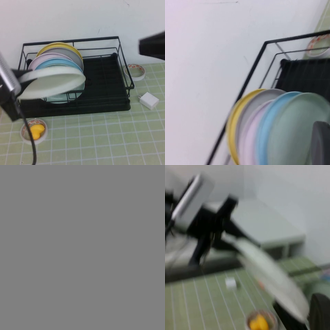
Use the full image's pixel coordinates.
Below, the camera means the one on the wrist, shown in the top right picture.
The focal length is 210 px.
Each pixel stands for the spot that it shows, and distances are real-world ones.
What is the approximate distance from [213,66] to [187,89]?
0.087 meters

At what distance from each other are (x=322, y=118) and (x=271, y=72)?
0.899ft

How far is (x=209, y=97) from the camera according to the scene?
526mm

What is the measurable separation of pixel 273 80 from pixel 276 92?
20.1 centimetres

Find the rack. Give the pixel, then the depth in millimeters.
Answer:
(255, 65), 607 millimeters

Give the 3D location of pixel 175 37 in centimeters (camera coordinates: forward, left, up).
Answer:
(47.4, 16.0, 9.9)

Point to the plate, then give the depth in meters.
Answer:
[304, 120], 0.383 meters

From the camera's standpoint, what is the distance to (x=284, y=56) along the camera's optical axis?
0.671m

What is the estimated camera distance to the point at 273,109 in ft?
1.171

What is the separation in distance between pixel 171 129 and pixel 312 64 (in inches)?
16.70

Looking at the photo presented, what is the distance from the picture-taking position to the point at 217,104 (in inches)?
21.23

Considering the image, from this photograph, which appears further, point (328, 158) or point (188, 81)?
point (188, 81)

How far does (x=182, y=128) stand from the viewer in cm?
48.8

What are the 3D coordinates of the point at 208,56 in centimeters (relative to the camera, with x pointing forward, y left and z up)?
(52.2, 9.7, 6.5)

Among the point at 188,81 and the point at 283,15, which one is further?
the point at 283,15

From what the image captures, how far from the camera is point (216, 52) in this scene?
0.535 m

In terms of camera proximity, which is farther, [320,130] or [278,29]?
[278,29]

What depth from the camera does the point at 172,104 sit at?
1.552 ft

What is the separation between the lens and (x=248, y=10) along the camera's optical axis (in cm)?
58.8
